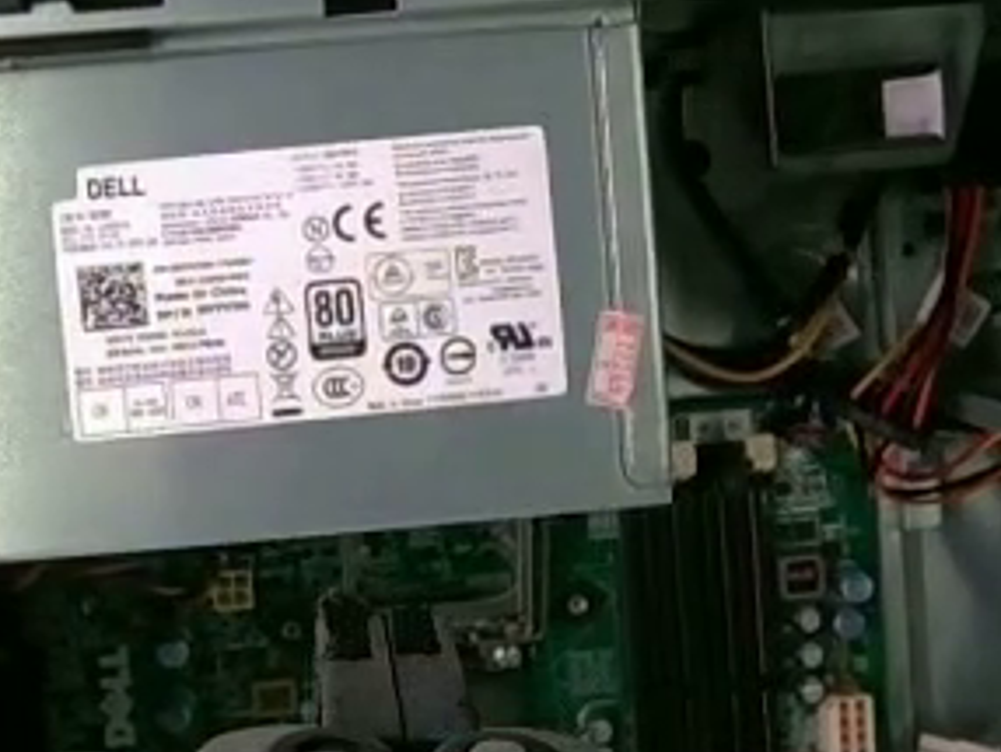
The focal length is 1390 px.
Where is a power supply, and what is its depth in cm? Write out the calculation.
Location: (236, 306)
Edge pixels: (207, 45), (251, 536)
Span in the image = sqrt((251 - 207)**2 + (536 - 45)**2) = 493 px
Physical span ~ 7.7 cm
Depth = focal length * physical span / span in the image = 1390 * 7.7 / 493 = 21.7 cm
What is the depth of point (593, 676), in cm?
36.1
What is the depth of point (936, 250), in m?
0.37
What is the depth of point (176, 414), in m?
0.22
